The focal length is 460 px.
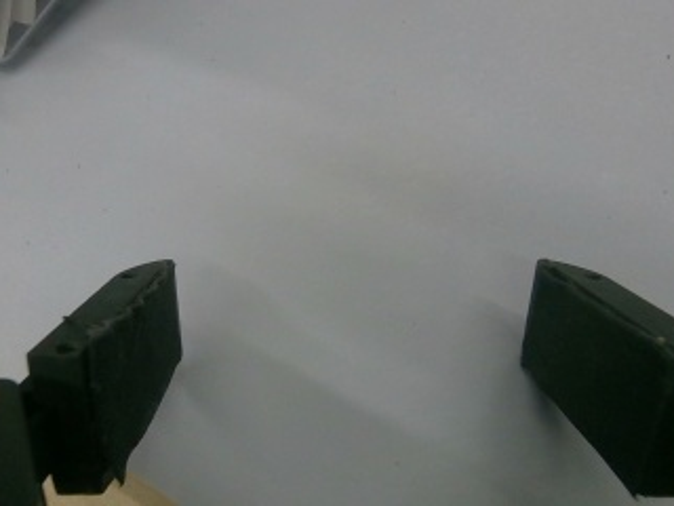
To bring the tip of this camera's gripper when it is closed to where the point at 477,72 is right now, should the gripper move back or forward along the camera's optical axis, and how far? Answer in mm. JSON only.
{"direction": "forward", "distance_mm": 35}

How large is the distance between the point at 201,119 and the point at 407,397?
10.0 centimetres

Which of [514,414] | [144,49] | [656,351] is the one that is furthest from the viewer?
[144,49]

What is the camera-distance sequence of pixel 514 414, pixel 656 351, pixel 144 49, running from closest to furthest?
pixel 656 351, pixel 514 414, pixel 144 49

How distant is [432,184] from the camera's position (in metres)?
0.129

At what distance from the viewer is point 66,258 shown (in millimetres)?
119

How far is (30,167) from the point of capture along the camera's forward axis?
131 millimetres

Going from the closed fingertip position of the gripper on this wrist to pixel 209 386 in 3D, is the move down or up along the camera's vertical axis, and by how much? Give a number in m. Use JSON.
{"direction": "down", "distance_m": 0.021}

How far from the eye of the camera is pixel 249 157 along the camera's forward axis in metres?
0.132

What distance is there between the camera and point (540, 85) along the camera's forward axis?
0.478 feet

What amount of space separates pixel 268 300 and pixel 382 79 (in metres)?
0.081

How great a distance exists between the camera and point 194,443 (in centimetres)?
10.4

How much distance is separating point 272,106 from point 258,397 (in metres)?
0.086

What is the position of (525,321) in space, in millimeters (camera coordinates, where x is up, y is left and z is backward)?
(-14, -39, -98)

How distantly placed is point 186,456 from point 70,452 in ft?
0.144

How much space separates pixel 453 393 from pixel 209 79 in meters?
0.119

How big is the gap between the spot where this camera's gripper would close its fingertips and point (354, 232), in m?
0.015

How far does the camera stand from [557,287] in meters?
0.083

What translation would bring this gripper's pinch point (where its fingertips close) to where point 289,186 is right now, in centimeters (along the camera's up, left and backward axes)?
(2.5, 1.5, -1.5)

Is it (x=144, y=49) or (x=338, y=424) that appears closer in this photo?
(x=338, y=424)

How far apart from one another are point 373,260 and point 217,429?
56 mm

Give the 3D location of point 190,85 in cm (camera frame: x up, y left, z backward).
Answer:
(5.4, 4.7, -14.5)

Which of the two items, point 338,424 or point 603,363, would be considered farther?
point 338,424

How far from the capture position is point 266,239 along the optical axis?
12.1cm

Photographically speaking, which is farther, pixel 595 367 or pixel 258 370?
pixel 258 370

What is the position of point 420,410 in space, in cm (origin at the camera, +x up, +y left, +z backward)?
(-3.6, -1.9, -10.7)

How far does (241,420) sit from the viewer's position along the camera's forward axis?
106 millimetres
